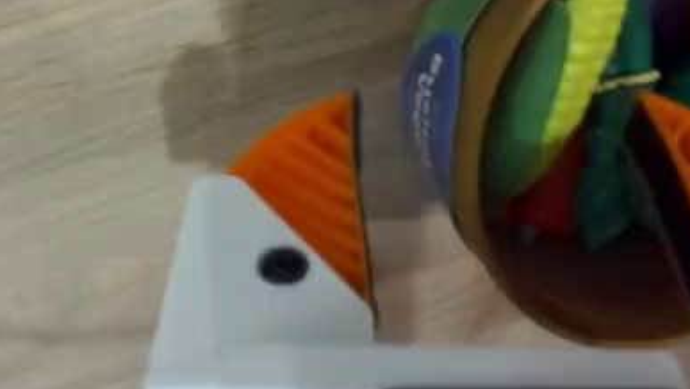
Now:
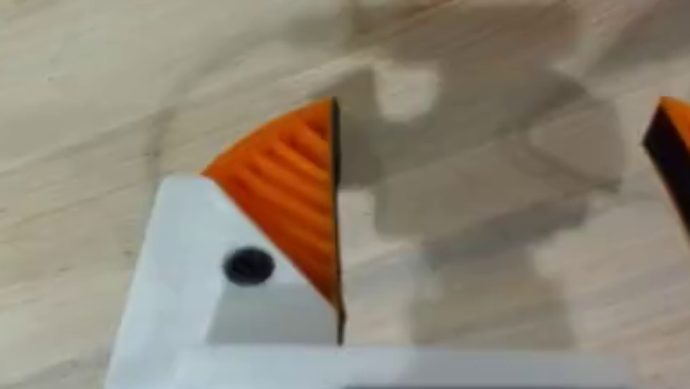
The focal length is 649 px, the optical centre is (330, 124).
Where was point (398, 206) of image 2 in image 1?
out of view
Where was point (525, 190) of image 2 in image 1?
out of view
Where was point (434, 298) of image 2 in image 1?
out of view
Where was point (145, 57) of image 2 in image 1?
out of view
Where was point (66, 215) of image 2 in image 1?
out of view
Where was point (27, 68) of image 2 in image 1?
out of view
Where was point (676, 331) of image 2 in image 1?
out of view
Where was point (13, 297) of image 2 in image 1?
out of view
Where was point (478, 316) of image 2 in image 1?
out of view
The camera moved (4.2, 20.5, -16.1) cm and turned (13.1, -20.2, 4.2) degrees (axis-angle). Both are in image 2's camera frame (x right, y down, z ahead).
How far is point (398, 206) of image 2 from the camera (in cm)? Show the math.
Same point in image 1: out of view, so can't triangulate
Depth ≈ 41.4 cm
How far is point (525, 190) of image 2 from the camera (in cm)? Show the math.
Same point in image 1: out of view, so can't triangulate
Depth ≈ 40.4 cm
